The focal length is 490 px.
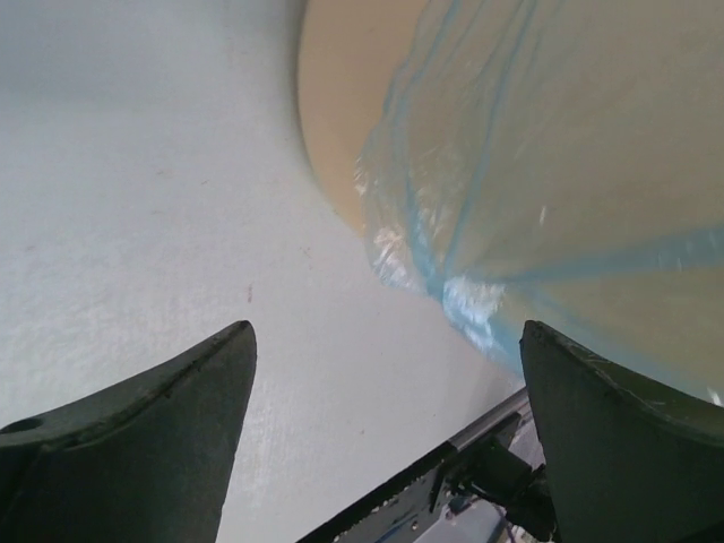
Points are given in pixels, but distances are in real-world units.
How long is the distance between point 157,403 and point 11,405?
0.476ft

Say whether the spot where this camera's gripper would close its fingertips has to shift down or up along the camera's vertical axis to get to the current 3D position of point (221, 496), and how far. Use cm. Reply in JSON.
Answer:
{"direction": "down", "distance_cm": 3.7}

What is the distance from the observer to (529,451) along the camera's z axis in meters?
0.777

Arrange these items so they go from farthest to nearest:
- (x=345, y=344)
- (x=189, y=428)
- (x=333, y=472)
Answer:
1. (x=333, y=472)
2. (x=345, y=344)
3. (x=189, y=428)

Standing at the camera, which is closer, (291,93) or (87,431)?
(87,431)

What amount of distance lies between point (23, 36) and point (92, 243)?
71 mm

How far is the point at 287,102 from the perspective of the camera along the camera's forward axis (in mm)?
225

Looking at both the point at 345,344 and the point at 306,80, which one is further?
the point at 345,344

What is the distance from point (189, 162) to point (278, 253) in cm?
7.0

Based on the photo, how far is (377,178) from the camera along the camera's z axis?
0.270 m

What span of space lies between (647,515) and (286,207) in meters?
0.207

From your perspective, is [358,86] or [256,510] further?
[256,510]

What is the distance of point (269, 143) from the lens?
227 mm

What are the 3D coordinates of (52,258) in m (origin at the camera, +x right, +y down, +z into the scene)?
(-0.112, -0.005, 0.182)

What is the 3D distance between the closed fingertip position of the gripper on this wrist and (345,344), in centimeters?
18.7

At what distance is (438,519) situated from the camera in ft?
2.049

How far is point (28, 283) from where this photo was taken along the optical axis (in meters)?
0.180

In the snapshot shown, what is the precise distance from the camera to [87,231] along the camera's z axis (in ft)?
0.613

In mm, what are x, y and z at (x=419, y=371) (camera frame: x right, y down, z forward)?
(51, 89, 429)

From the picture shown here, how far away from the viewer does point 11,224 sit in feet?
0.555

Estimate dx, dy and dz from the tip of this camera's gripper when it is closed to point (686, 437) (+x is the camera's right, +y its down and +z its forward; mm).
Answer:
(36, 4, -86)

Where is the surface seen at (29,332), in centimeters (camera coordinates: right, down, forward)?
(-12.3, 2.3, 18.7)

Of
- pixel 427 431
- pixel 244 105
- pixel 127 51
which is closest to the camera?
pixel 127 51

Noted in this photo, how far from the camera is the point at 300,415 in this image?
32.9 cm

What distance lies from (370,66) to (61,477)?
22.5 centimetres

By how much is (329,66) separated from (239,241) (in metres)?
0.093

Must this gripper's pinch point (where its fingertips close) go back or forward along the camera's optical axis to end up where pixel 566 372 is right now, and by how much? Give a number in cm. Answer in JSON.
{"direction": "back", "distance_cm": 4.1}
